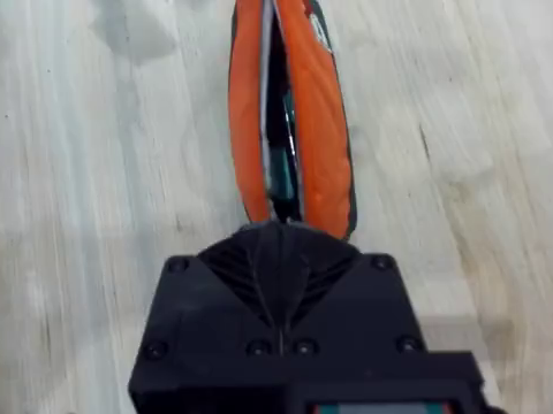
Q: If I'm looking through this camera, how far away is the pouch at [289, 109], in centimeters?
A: 25.5
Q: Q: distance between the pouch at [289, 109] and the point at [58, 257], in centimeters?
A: 24.1
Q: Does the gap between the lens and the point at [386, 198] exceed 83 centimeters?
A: No.
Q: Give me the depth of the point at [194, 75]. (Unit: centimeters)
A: 36.9
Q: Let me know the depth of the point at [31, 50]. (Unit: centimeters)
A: 39.3
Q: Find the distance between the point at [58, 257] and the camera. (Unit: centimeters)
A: 35.8
